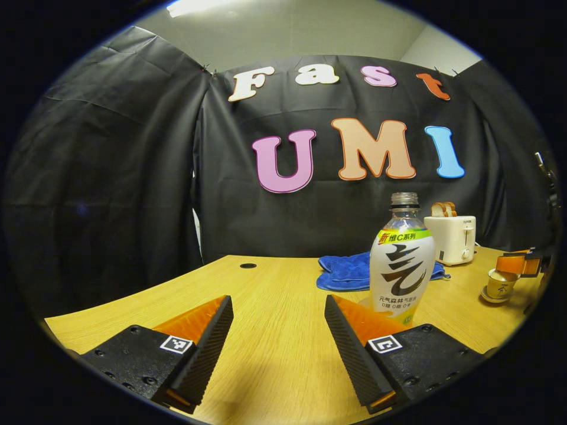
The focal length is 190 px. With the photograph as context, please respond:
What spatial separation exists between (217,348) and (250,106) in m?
1.131

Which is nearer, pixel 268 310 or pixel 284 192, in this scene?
pixel 268 310

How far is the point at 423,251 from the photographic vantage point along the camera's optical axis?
13.2 centimetres

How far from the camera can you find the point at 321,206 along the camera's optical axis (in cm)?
79.6

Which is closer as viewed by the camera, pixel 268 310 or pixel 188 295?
pixel 268 310

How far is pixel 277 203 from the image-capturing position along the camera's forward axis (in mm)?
839

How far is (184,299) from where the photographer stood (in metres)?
0.328

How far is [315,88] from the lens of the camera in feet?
2.623

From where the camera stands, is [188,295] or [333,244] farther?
[333,244]

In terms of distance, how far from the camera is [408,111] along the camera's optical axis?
0.698 metres

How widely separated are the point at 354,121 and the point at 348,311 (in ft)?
2.929

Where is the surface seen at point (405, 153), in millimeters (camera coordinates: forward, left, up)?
(715, -570, 315)

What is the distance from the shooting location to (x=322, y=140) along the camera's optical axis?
2.593 ft

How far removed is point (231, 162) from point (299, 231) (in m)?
0.497

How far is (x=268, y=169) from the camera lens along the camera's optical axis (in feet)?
2.811

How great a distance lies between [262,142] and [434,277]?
0.920 m

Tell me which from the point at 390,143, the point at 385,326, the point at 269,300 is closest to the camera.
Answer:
the point at 385,326

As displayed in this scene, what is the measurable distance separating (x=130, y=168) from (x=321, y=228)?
33.26 inches

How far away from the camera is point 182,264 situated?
0.705 meters

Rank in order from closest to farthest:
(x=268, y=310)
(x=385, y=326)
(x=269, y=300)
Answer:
(x=385, y=326), (x=268, y=310), (x=269, y=300)

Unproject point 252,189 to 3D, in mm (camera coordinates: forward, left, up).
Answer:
(872, 145, 124)

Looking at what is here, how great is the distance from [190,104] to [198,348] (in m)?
1.182

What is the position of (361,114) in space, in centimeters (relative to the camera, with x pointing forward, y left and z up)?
(74.7, -37.9, 54.2)
